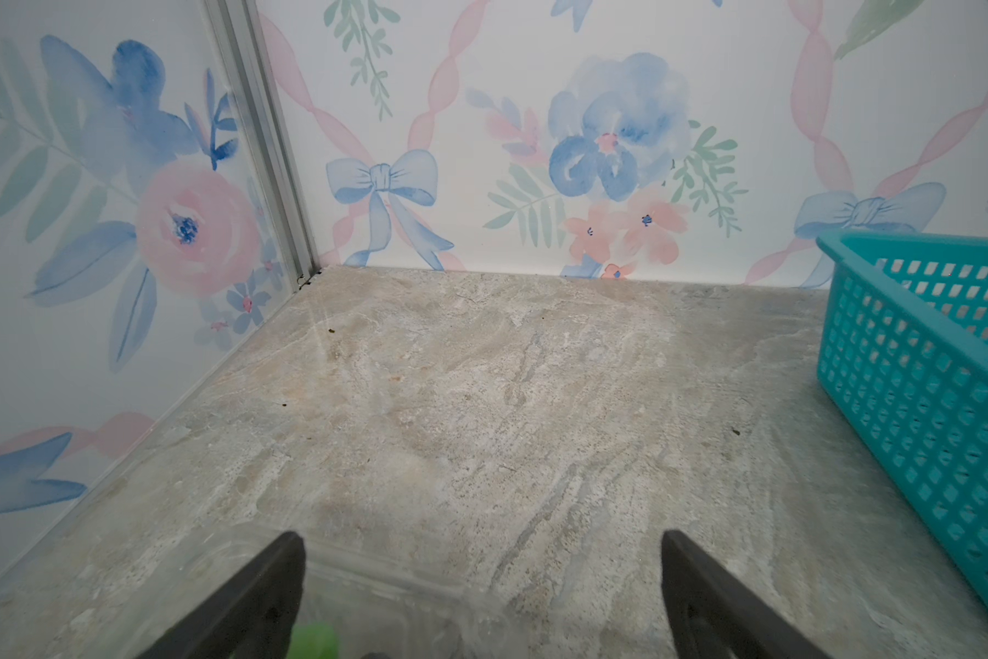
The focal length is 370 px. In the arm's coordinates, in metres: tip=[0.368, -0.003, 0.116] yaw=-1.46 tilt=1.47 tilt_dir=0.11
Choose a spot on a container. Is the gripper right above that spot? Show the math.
Container: pixel (394, 612)
Spot straight below the gripper: below the picture
Offset right in the picture ≈ -0.044 m
Offset up in the picture ≈ 0.029 m
Picture right, in the arm's axes = (cos(yaw), sin(yaw)) = (cos(-1.46), sin(-1.46)) = (0.111, -0.994)
Picture up, in the arm's axes = (-sin(yaw), cos(yaw)) = (0.994, 0.111)
Move = offset right · picture right + offset up · picture up = -0.044 · (0.111, -0.994) + 0.029 · (0.994, 0.111) = (0.024, 0.047) m
Goal = tip + move = (0.368, -0.003) + (0.024, 0.047) = (0.392, 0.044) m
Length of the move = √(0.024² + 0.047²) = 0.053 m
Lined up (within 0.02 m)? 0.053 ≥ 0.02, so no
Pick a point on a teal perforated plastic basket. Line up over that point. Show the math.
Teal perforated plastic basket: pixel (918, 369)
Spot straight below the gripper: below the picture
Offset right in the picture ≈ 0.229 m
Offset up in the picture ≈ 0.101 m
Picture right, in the arm's axes = (cos(yaw), sin(yaw)) = (cos(-1.46), sin(-1.46)) = (0.111, -0.994)
Picture up, in the arm's axes = (-sin(yaw), cos(yaw)) = (0.994, 0.111)
Move = offset right · picture right + offset up · picture up = 0.229 · (0.111, -0.994) + 0.101 · (0.994, 0.111) = (0.126, -0.216) m
Goal = tip + move = (0.368, -0.003) + (0.126, -0.216) = (0.494, -0.219) m
Length of the move = √(0.126² + (-0.216)²) = 0.250 m
Lined up before moving (within 0.02 m)? 0.250 ≥ 0.02, so no
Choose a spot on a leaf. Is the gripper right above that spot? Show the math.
Leaf: pixel (135, 307)
Spot straight below the gripper: below the picture
Offset right in the picture ≈ -0.296 m
Offset up in the picture ≈ 0.223 m
Picture right, in the arm's axes = (cos(yaw), sin(yaw)) = (cos(-1.46), sin(-1.46)) = (0.111, -0.994)
Picture up, in the arm's axes = (-sin(yaw), cos(yaw)) = (0.994, 0.111)
Move = offset right · picture right + offset up · picture up = -0.296 · (0.111, -0.994) + 0.223 · (0.994, 0.111) = (0.189, 0.319) m
Goal = tip + move = (0.368, -0.003) + (0.189, 0.319) = (0.557, 0.316) m
Length of the move = √(0.189² + 0.319²) = 0.371 m
Lined up (within 0.02 m)? 0.371 ≥ 0.02, so no
